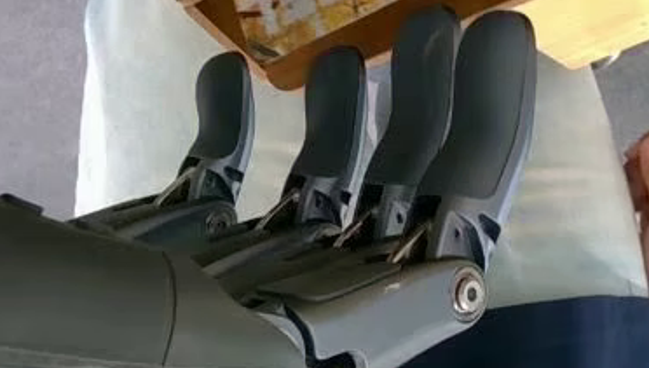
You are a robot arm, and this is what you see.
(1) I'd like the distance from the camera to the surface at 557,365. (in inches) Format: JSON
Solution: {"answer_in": 15.1}
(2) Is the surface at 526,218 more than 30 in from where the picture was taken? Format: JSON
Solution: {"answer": false}
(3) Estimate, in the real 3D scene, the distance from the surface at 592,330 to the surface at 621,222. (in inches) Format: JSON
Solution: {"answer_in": 4.8}
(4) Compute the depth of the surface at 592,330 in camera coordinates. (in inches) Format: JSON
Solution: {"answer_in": 15.3}
